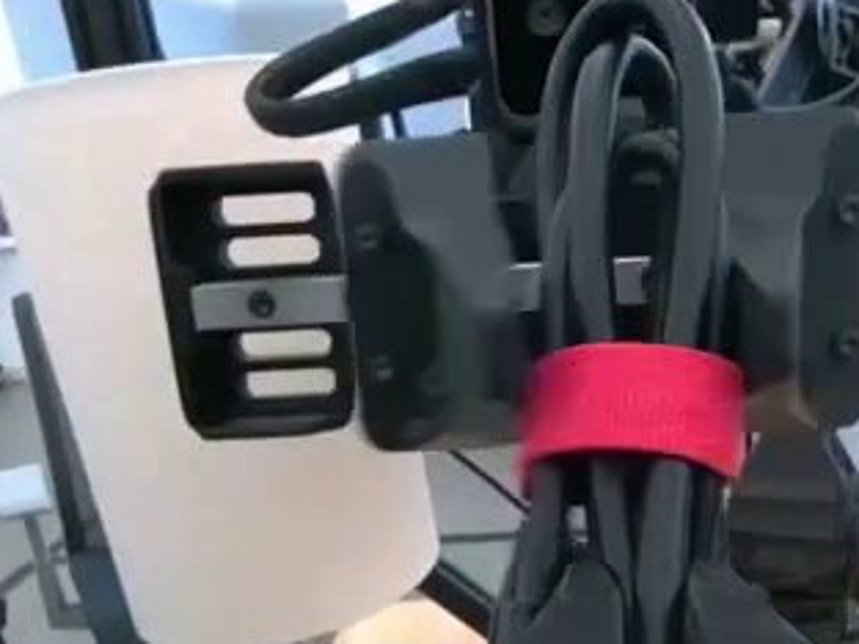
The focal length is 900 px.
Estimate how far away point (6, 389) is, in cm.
489.7
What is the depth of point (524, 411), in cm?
11.4
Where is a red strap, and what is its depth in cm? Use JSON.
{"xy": [629, 408], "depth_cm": 10.4}
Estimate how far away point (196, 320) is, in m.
0.183
